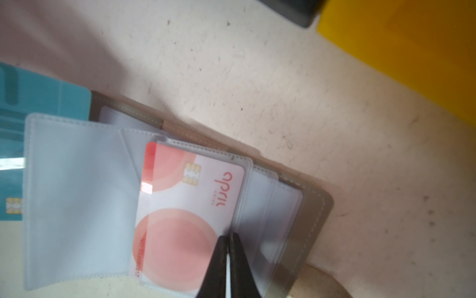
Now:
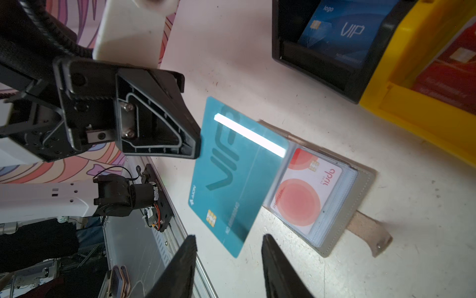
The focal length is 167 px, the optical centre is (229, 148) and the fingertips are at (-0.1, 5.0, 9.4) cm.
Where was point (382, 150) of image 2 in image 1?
[343, 140]
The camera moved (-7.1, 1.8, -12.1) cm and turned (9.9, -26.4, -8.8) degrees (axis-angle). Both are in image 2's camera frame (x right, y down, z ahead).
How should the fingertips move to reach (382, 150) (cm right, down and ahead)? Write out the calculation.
In image 1: (343, 140)
Lens distortion: small
Corrected for the turn = (343, 140) rotated by (-9.9, 26.4, 8.8) degrees = (530, 214)
Parallax in x = 530 - 382 = 148 px
Pixels from centre = 530 - 229 = 301 px
Depth = (focal length × move right - pixels from centre × move ahead) / parallax = (167 × (-7.1) - 301 × (-12.1)) / 148 = (-1185.7 - (-3642.1)) / 148 = 2456.4 / 148 = 16.6 cm
Right of the camera = (x - centre x) × depth / focal length = (382 - 229) × 16.6 / 167 = 15.2 cm
Down from the camera = (y - centre y) × depth / focal length = (150 - 148) × 16.6 / 167 = 0.2 cm
Offset = (right, down, depth) - fingertips = (15.2, 0.2, 16.6) - (-0.1, 5.0, 9.4) = (15.3, -4.8, 7.2) cm
Would closing now pinch that exact spot? no
